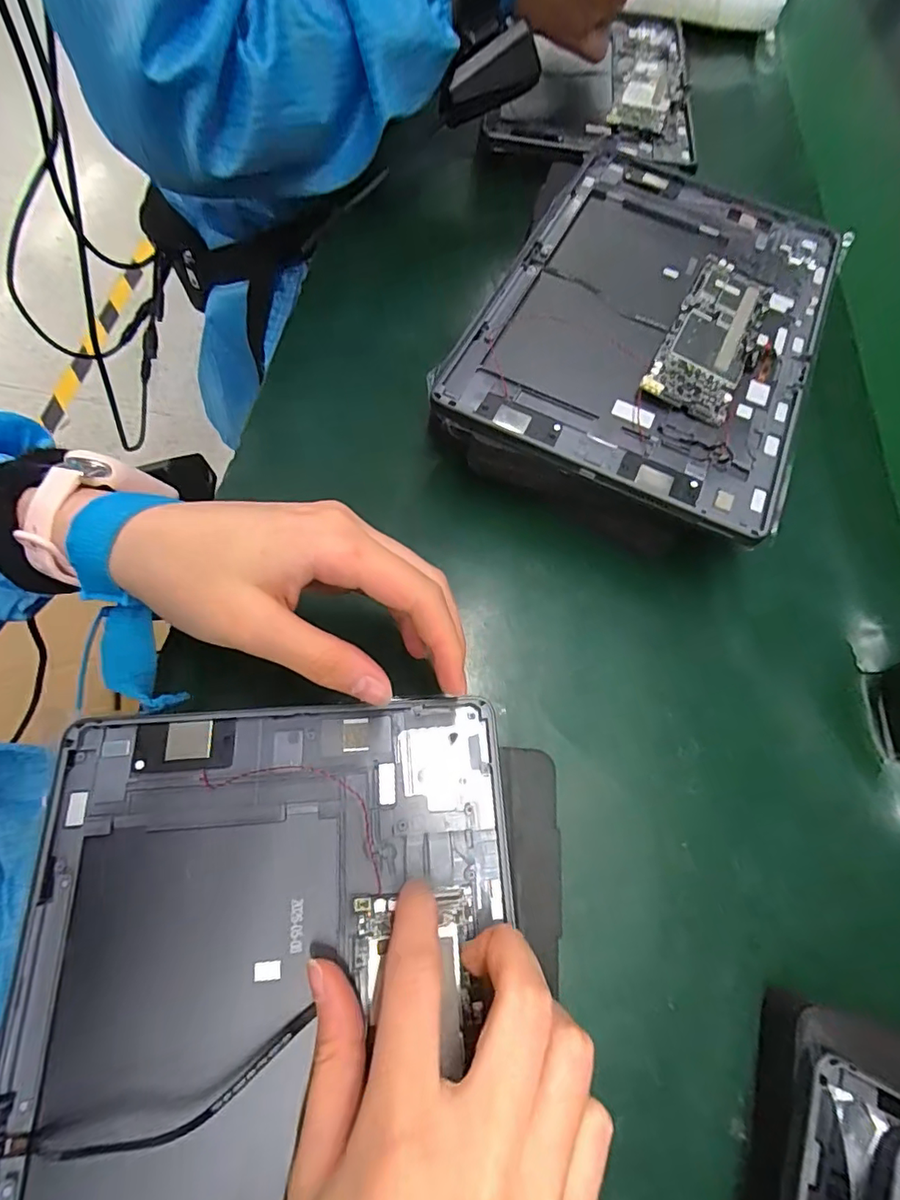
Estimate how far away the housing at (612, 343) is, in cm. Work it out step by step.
Edge pixels: (428, 376), (789, 471)
Actual size ≈ 20.6 cm
Apparent size = √((789 - 428)² + (471 - 376)²) = 373 px
Focal length ≈ 520 px
Distance from the camera = focal length × actual size / apparent size = 520 × 20.6 / 373 = 28.7 cm
